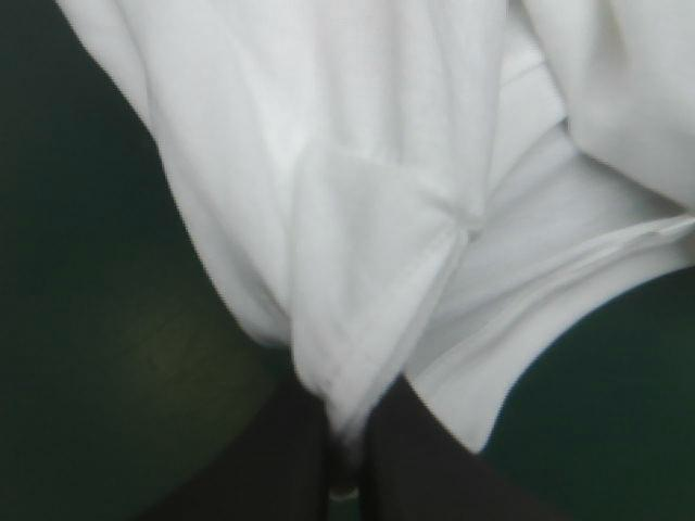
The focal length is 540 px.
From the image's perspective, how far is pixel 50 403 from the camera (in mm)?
210

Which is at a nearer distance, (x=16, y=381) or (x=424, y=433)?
(x=424, y=433)

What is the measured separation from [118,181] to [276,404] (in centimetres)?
13.4

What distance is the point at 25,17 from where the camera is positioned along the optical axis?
180mm

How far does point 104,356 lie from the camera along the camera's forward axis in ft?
0.681

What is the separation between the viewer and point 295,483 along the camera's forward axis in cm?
6.5

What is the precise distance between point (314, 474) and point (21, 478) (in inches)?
7.94

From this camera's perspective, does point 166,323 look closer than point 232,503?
No

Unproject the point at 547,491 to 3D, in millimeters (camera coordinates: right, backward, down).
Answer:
(83, -221, 105)

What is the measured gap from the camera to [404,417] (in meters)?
0.083

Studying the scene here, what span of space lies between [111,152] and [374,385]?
142 mm

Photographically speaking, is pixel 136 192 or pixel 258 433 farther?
pixel 136 192

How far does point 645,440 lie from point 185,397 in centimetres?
18.4

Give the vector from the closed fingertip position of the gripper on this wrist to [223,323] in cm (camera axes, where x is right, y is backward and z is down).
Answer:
(-4.7, -8.4, 0.3)

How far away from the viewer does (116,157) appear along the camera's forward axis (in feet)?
0.626

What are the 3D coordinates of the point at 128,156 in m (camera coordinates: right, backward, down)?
(-0.076, -0.191, -0.027)

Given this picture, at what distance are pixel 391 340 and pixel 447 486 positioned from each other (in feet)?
0.093

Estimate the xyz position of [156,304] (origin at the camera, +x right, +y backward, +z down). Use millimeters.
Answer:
(-70, -203, 27)

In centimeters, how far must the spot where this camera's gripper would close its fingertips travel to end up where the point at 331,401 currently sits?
2.7

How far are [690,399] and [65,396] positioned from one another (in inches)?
9.63

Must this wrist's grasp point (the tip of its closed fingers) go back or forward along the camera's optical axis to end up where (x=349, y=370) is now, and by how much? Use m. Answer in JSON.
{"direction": "back", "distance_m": 0.029}

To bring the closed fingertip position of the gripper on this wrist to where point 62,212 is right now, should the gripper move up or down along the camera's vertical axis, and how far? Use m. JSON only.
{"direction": "up", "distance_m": 0.039}

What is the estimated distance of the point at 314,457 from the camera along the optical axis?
0.073 m

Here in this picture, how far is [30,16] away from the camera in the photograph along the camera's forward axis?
0.179 metres

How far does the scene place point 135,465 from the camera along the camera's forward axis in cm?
21.6
